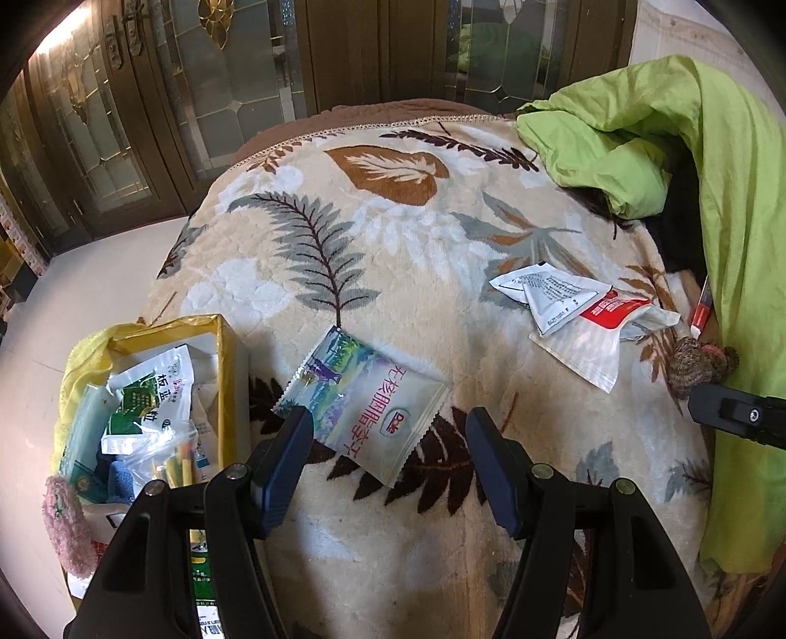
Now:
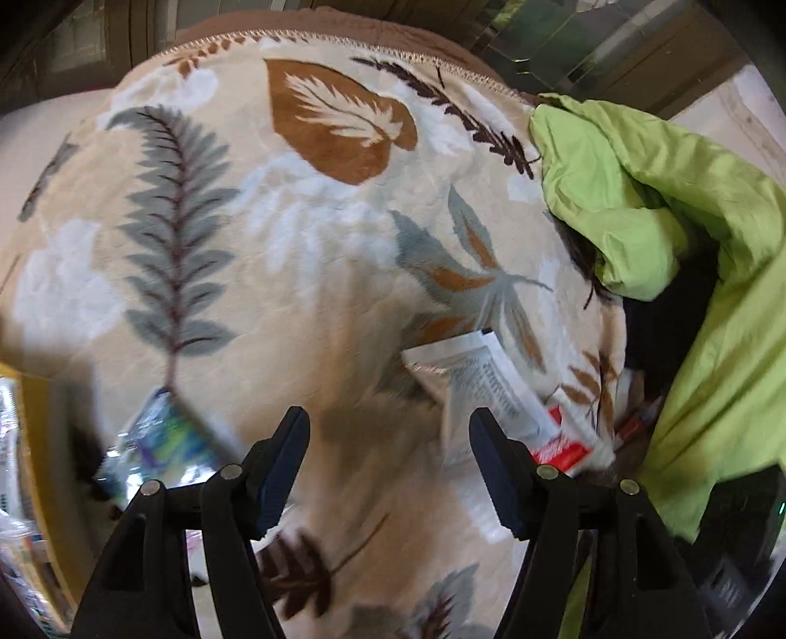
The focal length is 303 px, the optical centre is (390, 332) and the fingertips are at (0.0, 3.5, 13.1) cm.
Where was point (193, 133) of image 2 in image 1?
[303, 201]
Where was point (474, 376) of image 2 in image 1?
[542, 284]
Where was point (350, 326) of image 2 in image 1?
[450, 269]
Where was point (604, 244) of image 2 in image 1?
[598, 181]
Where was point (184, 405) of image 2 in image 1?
[352, 336]
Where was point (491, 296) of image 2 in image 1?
[535, 242]
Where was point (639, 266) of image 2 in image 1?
[631, 185]
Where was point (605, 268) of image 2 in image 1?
[610, 200]
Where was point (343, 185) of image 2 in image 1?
[416, 207]
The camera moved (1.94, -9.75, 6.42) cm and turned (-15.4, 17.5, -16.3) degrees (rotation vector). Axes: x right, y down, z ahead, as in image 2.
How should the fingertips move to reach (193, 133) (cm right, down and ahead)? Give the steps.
Match in image 1: (303, 201)
Lens distortion: too large to triangulate
Depth ~ 13.5 cm
Right of the camera ~ -12.9 cm
Down from the camera ~ -13.1 cm
Offset = (right, down, depth) - fingertips = (-12.9, -13.1, 13.5) - (0.0, 3.5, 13.1) = (-12.9, -16.6, 0.4) cm
Is that point where the fingertips would close? no
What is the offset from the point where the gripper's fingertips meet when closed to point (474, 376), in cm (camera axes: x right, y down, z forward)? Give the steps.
Match in image 1: (542, 284)
Lens distortion: noticeable, but triangulation still works here
Corrected for the turn = (542, 284) rotated by (15.4, -17.5, 16.3) degrees = (463, 237)
Parallax in y = 237 - 376 = -139 px
Pixels from centre = 237 - 332 = -95 px
Depth = (focal length * move down - pixels from centre * move ahead) / parallax = (303 * (-9.75) - (-95) * 6.42) / (-139) = (-2954.25 - (-609.9)) / (-139) = -2344.35 / (-139) = 16.9 cm
Right of the camera ~ 4.8 cm
Down from the camera ~ 2.5 cm
Offset = (right, down, depth) - fingertips = (4.8, 2.5, 16.9) - (0.0, 3.5, 13.1) = (4.8, -1.0, 3.8) cm
Is that point where the fingertips would close? no
